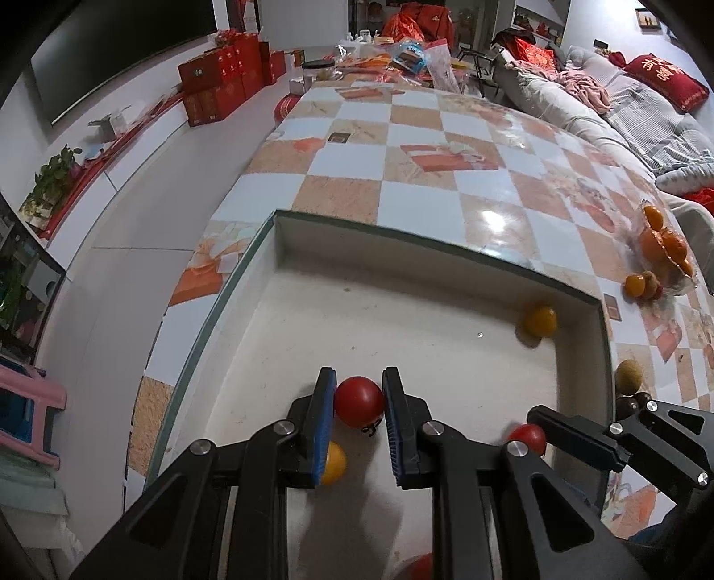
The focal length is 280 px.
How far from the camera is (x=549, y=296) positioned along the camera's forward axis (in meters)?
0.136

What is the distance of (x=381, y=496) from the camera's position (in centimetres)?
10.5

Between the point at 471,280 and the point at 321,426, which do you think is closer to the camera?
the point at 321,426

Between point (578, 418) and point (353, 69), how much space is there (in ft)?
2.923

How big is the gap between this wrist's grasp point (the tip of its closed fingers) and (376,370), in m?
0.011

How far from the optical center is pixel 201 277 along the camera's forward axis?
0.165 metres

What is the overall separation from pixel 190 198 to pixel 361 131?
3.813 ft

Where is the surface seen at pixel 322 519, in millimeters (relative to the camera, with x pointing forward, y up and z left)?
(99, -100, 17)

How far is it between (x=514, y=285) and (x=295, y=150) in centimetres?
23.3

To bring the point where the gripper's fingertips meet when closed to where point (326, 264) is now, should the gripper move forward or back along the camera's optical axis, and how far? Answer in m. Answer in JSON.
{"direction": "forward", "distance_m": 0.036}

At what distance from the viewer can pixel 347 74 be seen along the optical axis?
0.586 m

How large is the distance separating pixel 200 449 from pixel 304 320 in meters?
0.096

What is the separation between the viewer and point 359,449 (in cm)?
11.7

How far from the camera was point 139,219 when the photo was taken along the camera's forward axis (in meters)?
0.989

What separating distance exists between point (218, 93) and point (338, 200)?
2.019m

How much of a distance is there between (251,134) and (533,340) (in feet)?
5.703

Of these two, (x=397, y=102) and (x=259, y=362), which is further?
(x=397, y=102)

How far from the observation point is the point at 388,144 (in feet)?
0.808

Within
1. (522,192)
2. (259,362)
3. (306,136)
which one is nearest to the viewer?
(259,362)

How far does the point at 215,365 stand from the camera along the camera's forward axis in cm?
12.3

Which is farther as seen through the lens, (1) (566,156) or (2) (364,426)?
(1) (566,156)

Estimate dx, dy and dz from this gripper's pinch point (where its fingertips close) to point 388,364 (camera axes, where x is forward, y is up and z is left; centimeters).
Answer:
(0.8, 0.4, -1.5)

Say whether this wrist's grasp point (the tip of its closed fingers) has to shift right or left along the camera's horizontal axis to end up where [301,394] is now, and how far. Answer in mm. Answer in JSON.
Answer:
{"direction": "left", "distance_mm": 29}

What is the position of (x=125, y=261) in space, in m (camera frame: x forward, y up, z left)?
(0.873, 0.192, 1.033)

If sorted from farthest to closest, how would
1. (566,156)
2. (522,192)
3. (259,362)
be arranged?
(566,156), (522,192), (259,362)

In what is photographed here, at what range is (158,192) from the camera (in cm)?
108.0

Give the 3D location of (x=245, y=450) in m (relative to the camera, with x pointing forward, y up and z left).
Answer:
(0.072, -0.045, 0.036)
